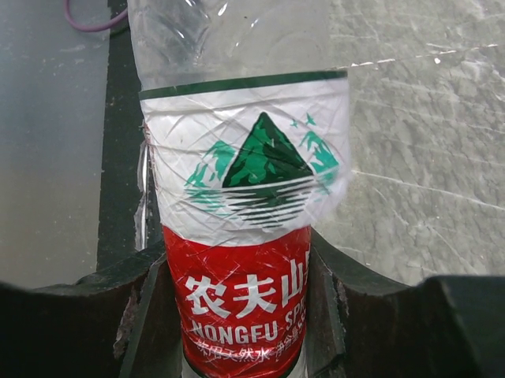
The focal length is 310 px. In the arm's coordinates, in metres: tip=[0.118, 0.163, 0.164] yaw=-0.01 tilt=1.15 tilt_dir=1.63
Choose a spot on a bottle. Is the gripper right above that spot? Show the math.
Bottle: pixel (246, 113)
Where the gripper would land: (247, 225)
Error right in the image ≈ 0.016 m
Error up in the image ≈ 0.012 m
Image right, in the arm's axes = (cos(yaw), sin(yaw)) = (cos(-0.01), sin(-0.01)) = (1.000, -0.010)
Image up, in the arm's axes = (-sin(yaw), cos(yaw)) = (0.010, 1.000)
Move = error right * image right + error up * image up = 0.016 * (1.000, -0.010) + 0.012 * (0.010, 1.000) = (0.016, 0.012) m
New position = tip + move = (0.118, 0.163) + (0.016, 0.012) = (0.134, 0.175) m
Length of the move = sqrt(0.016^2 + 0.012^2) = 0.02000 m
Lined up (within 0.02 m)? 0.02000 >= 0.02, so no
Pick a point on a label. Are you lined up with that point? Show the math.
Label: pixel (241, 294)
Where the gripper would land: (247, 225)
Error right in the image ≈ 0.011 m
Error up in the image ≈ -0.027 m
Image right, in the arm's axes = (cos(yaw), sin(yaw)) = (cos(-0.01), sin(-0.01)) = (1.000, -0.010)
Image up, in the arm's axes = (-sin(yaw), cos(yaw)) = (0.010, 1.000)
Move = error right * image right + error up * image up = 0.011 * (1.000, -0.010) + (-0.027) * (0.010, 1.000) = (0.011, -0.027) m
New position = tip + move = (0.118, 0.163) + (0.011, -0.027) = (0.129, 0.136) m
Length of the move = sqrt(0.011^2 + (-0.027)^2) = 0.029 m
Lined up (within 0.02 m)? 0.029 >= 0.02, so no
